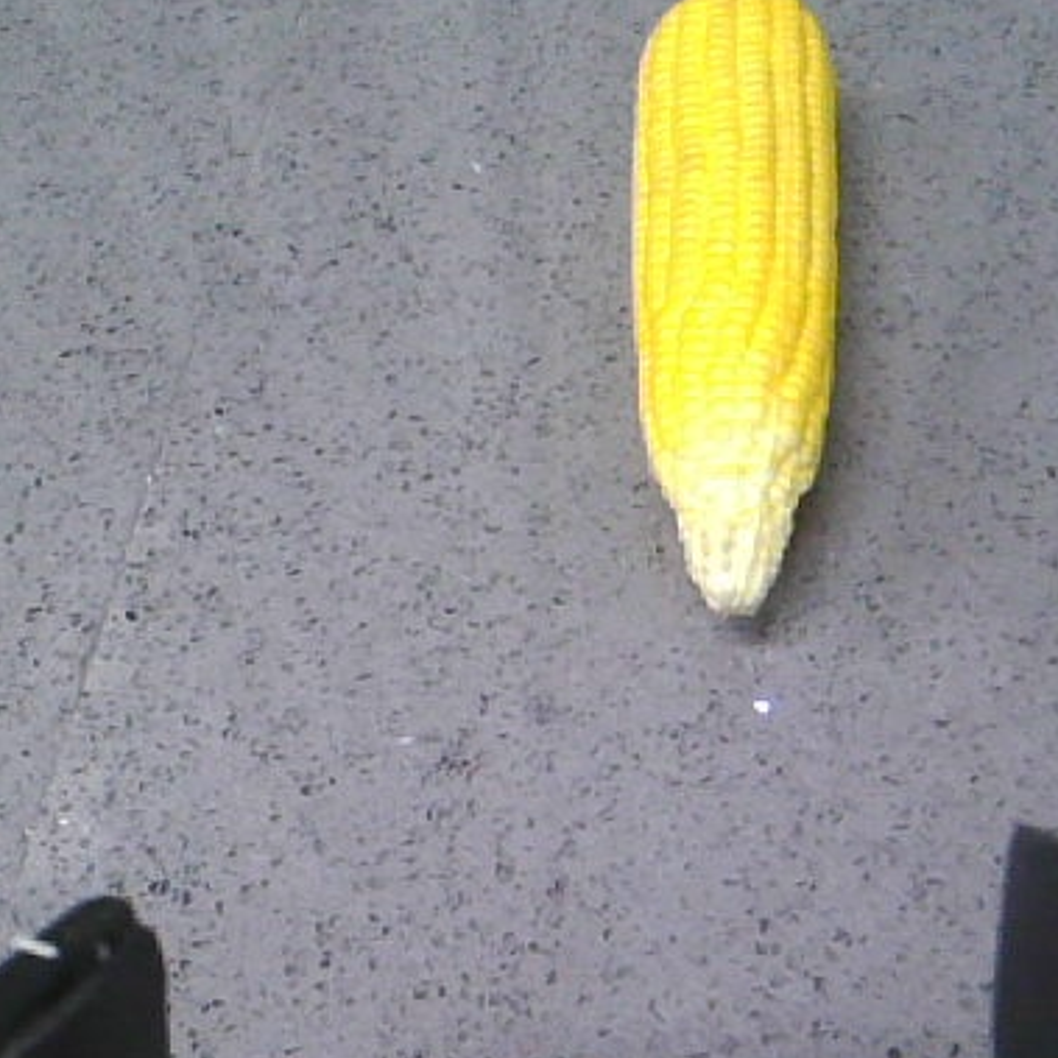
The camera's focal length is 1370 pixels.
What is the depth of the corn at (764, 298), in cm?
31.4
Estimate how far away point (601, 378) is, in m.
0.348
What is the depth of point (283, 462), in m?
0.335
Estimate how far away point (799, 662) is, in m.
0.303
